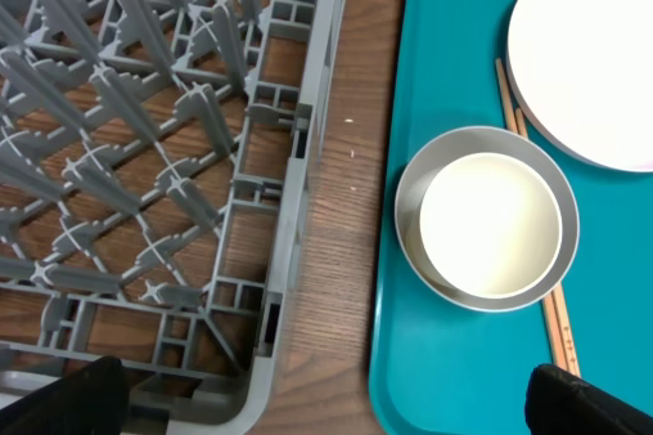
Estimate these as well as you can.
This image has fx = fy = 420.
The horizontal and vertical correction to target the bowl at [480, 165] is 0.081 metres to the right and 0.007 metres up.
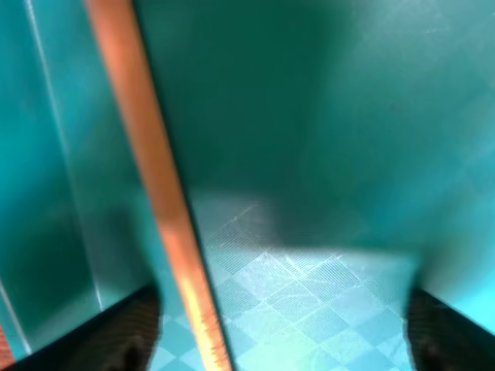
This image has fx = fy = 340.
The horizontal and vertical correction to target the thin wooden chopstick at [112, 17] is 0.033 metres to the left and 0.073 metres up.
